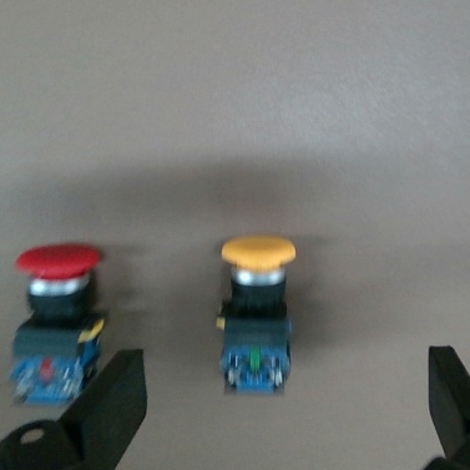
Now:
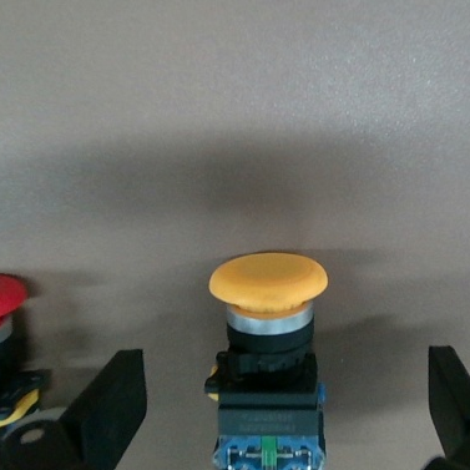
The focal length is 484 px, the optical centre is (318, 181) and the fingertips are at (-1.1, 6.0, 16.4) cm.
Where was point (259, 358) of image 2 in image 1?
[251, 299]
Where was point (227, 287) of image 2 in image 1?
[233, 254]
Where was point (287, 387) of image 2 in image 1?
[267, 315]
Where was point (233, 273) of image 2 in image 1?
[236, 247]
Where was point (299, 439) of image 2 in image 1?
[274, 350]
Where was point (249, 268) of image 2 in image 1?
[247, 243]
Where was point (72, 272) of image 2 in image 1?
[127, 246]
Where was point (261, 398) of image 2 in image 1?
[251, 322]
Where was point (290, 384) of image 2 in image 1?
[269, 314]
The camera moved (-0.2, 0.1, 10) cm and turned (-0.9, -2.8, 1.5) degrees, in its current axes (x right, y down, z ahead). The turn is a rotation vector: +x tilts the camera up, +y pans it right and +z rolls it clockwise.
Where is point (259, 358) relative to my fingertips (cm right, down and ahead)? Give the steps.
Same point in image 1: (251, 299)
Lens distortion: small
With the camera's turn undone = (251, 299) rotated by (0.9, 2.8, -1.5) degrees = (278, 292)
Disparity in y = 292 - 358 = -66 px
Pixels from centre = 292 - 181 = 111 px
Depth = (focal length · move down - pixels from centre · move ahead) / disparity = (484 · 0.1 - 111 · 10) / (-66) = (48.4 - 1110) / (-66) = -1061.6 / (-66) = 16.1 cm
Right of the camera = (x - centre x) · depth / focal length = (259 - 318) · 16.1 / 484 = -2.0 cm
Down from the camera = (y - centre y) · depth / focal length = (358 - 181) · 16.1 / 484 = 5.9 cm
Offset = (right, down, depth) - fingertips = (-2.0, 5.9, 16.1) - (-1.1, 6.0, 16.4) = (-0.9, -0.1, -0.3) cm
Between the fingers? yes
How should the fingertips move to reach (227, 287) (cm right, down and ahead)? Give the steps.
Same point in image 1: (233, 254)
Lens distortion: small
With the camera's turn undone = (233, 254) rotated by (0.9, 2.8, -1.5) degrees = (259, 248)
Disparity in y = 248 - 287 = -39 px
Pixels from centre = 248 - 181 = 67 px
Depth = (focal length · move down - pixels from centre · move ahead) / disparity = (484 · 0.1 - 67 · 10) / (-39) = (48.4 - 670) / (-39) = -621.6 / (-39) = 15.9 cm
Right of the camera = (x - centre x) · depth / focal length = (227 - 318) · 15.9 / 484 = -3.0 cm
Down from the camera = (y - centre y) · depth / focal length = (287 - 181) · 15.9 / 484 = 3.5 cm
Offset = (right, down, depth) - fingertips = (-3.0, 3.5, 15.9) - (-1.1, 6.0, 16.4) = (-1.9, -2.5, -0.5) cm
Between the fingers? no
